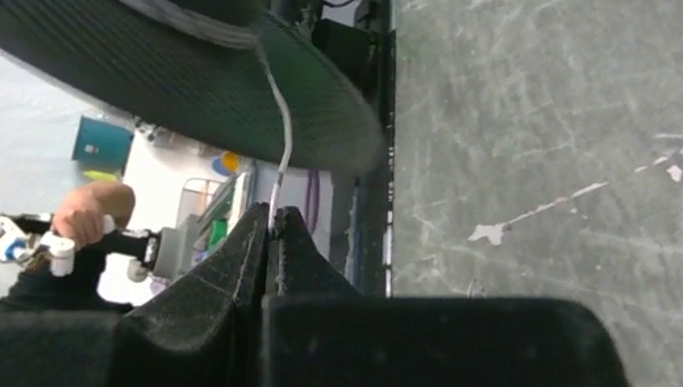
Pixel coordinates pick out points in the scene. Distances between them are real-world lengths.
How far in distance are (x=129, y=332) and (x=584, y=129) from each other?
339mm

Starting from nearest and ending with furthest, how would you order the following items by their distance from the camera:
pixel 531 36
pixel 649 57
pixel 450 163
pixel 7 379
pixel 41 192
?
pixel 7 379 → pixel 649 57 → pixel 531 36 → pixel 450 163 → pixel 41 192

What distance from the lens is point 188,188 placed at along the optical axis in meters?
2.820

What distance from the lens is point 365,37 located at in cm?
59.2

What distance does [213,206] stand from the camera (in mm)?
1122

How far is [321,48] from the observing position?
57.6 centimetres

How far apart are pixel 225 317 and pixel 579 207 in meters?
0.296

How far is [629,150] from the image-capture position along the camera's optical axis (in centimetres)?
30.6

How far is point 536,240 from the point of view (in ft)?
1.155

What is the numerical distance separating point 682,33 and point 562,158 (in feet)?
0.297

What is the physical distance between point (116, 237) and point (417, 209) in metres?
0.890

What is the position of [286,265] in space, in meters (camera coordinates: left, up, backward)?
(0.010, -0.012, -0.097)

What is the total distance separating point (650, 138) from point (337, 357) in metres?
0.307

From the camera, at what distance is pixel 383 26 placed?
0.610 meters

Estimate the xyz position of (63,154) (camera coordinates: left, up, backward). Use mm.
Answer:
(1460, 202, -2885)

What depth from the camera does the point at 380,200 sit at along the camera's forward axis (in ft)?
1.761

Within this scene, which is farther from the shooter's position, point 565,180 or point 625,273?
point 565,180

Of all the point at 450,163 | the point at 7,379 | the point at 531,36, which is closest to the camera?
the point at 7,379

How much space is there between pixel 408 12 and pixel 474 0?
0.117 m

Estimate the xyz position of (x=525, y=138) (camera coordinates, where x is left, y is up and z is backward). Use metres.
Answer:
(-0.119, 0.036, -0.378)

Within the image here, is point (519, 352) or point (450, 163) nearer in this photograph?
point (519, 352)

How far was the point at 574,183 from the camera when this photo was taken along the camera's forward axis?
1.096 ft

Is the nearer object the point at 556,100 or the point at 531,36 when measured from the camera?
the point at 556,100
